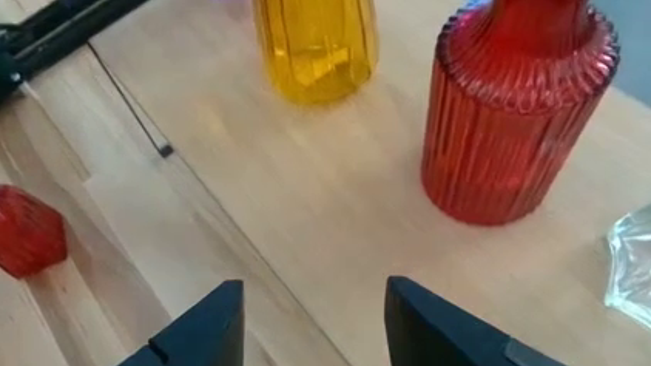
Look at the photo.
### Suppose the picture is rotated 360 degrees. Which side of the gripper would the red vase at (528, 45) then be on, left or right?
Right.

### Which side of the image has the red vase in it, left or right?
Right.

